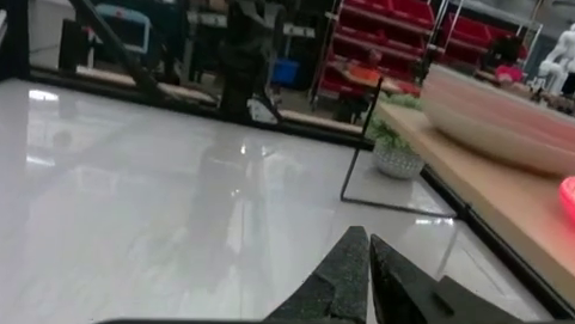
Which is more close to camera, point [281, 169] or point [557, 74]?
A) point [281, 169]
B) point [557, 74]
Answer: A) point [281, 169]
Which of these two is further from the camera: point [369, 142], point [324, 89]?
A) point [324, 89]
B) point [369, 142]
Answer: A) point [324, 89]
Point [491, 191]: more than 10 cm from the lens or not?
A) No
B) Yes
Answer: B) Yes
depth of point [494, 273]
A) 13 cm
B) 43 cm
C) 24 cm
Answer: B) 43 cm
Judging from the image, how far is point [324, 89] from point [557, 74]?
A) 19 cm
B) 189 cm
C) 41 cm
D) 88 cm
Answer: B) 189 cm
How far does the camera sit from point [124, 193]?
A) 194 cm
B) 116 cm
C) 42 cm
D) 70 cm
Answer: C) 42 cm
